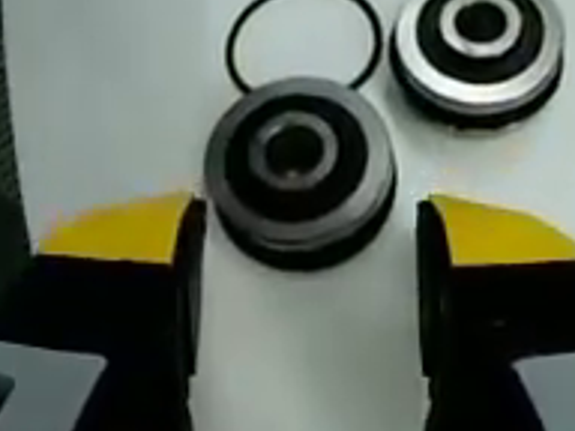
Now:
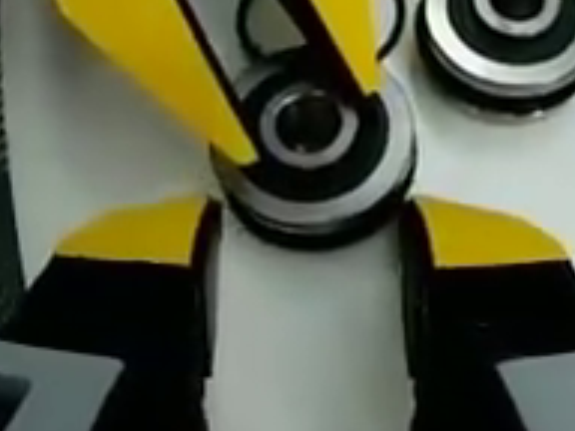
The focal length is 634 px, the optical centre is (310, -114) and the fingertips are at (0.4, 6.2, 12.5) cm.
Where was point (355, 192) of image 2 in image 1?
[338, 211]
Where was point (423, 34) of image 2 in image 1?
[396, 60]
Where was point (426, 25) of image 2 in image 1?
[398, 52]
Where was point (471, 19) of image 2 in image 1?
[439, 44]
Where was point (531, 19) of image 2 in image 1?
[495, 40]
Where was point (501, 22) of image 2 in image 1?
[467, 45]
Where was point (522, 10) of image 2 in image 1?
[486, 33]
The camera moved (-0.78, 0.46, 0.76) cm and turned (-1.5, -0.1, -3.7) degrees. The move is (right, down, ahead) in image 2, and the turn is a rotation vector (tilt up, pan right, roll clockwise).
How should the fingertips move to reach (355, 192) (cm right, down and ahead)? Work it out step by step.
Match in image 1: (338, 211)
Lens distortion: too large to triangulate
Depth by eye ≈ 11.3 cm
Right of the camera ≈ 0.9 cm
Down from the camera ≈ 5.9 cm
Offset = (right, down, depth) - fingertips = (0.9, 5.9, 11.3) - (0.4, 6.2, 12.5) = (0.5, -0.3, -1.2) cm
Would the fingertips close on that exact spot? yes
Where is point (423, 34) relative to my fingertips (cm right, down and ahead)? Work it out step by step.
Match in image 1: (396, 60)
Lens distortion: small
With the camera's turn undone = (396, 60) rotated by (1.5, 0.1, 3.7) degrees = (386, 47)
Parallax in x = 386 - 423 = -37 px
Pixels from centre = 386 - 310 = 76 px
Depth = (focal length × move right - pixels from centre × move ahead) / parallax = (634 × (-0.78) - 76 × 0.76) / (-37) = (-494.52 - 57.76) / (-37) = -552.28 / (-37) = 14.9 cm
Right of the camera = (x - centre x) × depth / focal length = (423 - 310) × 14.9 / 634 = 2.7 cm
Down from the camera = (y - centre y) × depth / focal length = (34 - (-114)) × 14.9 / 634 = 3.5 cm
Offset = (right, down, depth) - fingertips = (2.7, 3.5, 14.9) - (0.4, 6.2, 12.5) = (2.3, -2.7, 2.4) cm
Would the fingertips close on that exact spot? no
